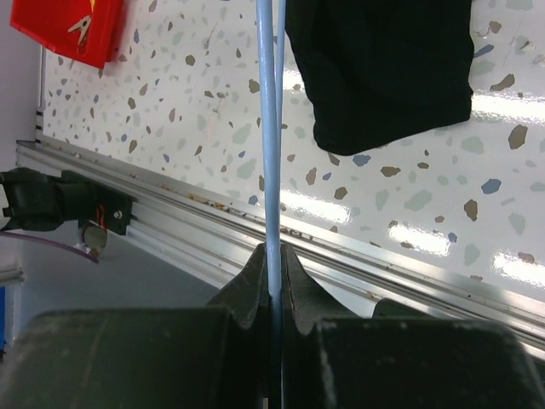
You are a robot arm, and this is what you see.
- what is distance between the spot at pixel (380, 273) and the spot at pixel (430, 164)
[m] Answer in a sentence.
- The distance separating the spot at pixel (380, 273) and the spot at pixel (430, 164) is roughly 0.122 m.
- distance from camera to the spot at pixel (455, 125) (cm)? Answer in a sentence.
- The distance between the lens and the spot at pixel (455, 125) is 30.6 cm.
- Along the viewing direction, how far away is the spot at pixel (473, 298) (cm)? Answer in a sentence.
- From the lens, the spot at pixel (473, 298) is about 31.2 cm away.
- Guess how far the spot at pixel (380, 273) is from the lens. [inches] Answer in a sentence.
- The spot at pixel (380, 273) is at a depth of 14.0 in.
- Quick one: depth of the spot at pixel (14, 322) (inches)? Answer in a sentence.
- Seen from the camera, the spot at pixel (14, 322) lies at a depth of 32.1 in.
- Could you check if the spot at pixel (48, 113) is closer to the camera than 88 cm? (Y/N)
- Y
